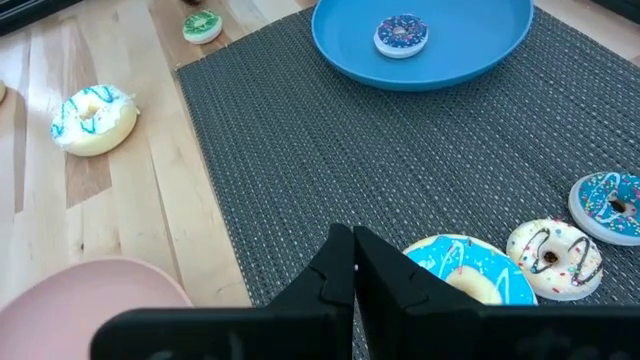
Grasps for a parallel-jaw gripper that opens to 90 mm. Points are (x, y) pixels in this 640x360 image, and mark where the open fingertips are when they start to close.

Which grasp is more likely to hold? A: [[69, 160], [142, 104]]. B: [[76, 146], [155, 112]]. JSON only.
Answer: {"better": "A", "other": "finger_hits_object"}

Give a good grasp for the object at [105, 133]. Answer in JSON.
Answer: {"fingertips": [[67, 159], [138, 100]]}

